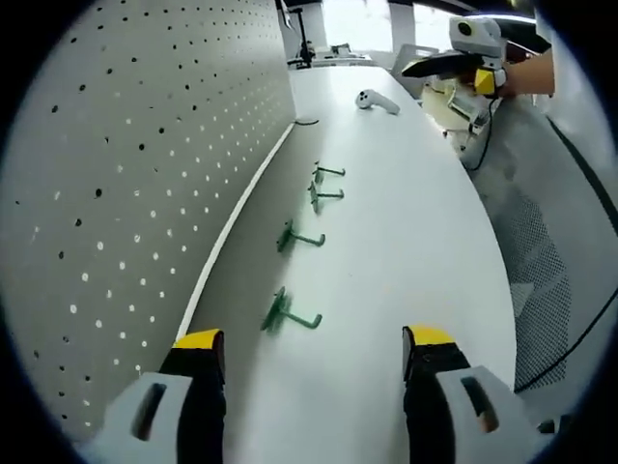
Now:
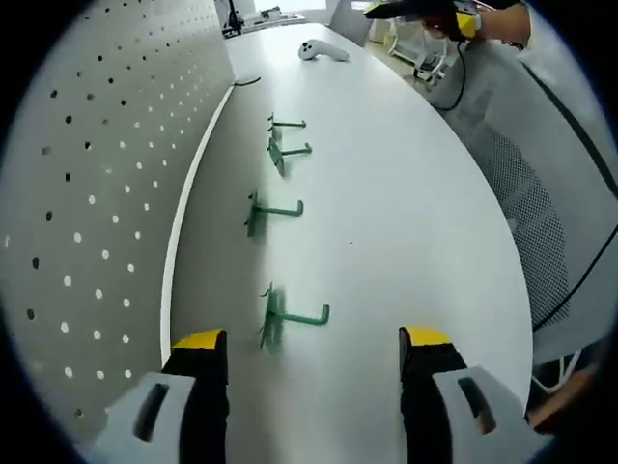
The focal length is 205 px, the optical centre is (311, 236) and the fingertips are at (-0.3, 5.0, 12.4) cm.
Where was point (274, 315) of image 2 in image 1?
[278, 311]
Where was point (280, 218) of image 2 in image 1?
[305, 245]
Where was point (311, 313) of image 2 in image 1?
[307, 317]
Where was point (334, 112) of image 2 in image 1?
[372, 165]
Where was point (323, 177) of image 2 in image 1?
[349, 218]
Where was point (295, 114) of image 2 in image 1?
[340, 162]
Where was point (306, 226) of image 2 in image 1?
[323, 254]
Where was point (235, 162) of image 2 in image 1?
[281, 194]
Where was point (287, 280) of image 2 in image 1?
[297, 290]
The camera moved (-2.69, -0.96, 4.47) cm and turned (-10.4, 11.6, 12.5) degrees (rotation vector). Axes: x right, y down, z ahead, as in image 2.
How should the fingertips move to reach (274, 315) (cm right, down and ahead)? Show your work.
In image 1: (278, 311)
Lens distortion: small
Corrected for the turn = (278, 311) rotated by (10.4, -11.6, -12.5) degrees = (250, 283)
Parallax in y = 283 - 315 = -32 px
Pixels from centre = 283 - 236 = 47 px
Depth = (focal length * move down - pixels from centre * move ahead) / parallax = (205 * (-0.96) - 47 * 4.47) / (-32) = (-196.8 - 210.09) / (-32) = -406.89 / (-32) = 12.7 cm
Right of the camera: about -2.5 cm
Down from the camera: about 5.2 cm
From the fingertips = (right, down, depth) - fingertips = (-2.5, 5.2, 12.7) - (-0.3, 5.0, 12.4) = (-2.2, 0.2, 0.3) cm
Between the fingers? maybe
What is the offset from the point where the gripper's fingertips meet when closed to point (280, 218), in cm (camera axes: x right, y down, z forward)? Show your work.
In image 1: (305, 245)
Lens distortion: small
Corrected for the turn = (305, 245) rotated by (10.4, -11.6, -12.5) degrees = (261, 213)
Parallax in x = 261 - 280 = -19 px
Pixels from centre = 261 - 311 = -50 px
Depth = (focal length * move right - pixels from centre * move ahead) / parallax = (205 * (-2.69) - (-50) * 4.47) / (-19) = (-551.45 - (-223.5)) / (-19) = -327.95 / (-19) = 17.3 cm
Right of the camera = (x - centre x) * depth / focal length = (280 - 311) * 17.3 / 205 = -2.6 cm
Down from the camera = (y - centre y) * depth / focal length = (218 - 236) * 17.3 / 205 = -1.5 cm
From the fingertips = (right, down, depth) - fingertips = (-2.6, -1.5, 17.3) - (-0.3, 5.0, 12.4) = (-2.3, -6.5, 4.9) cm
Between the fingers? no
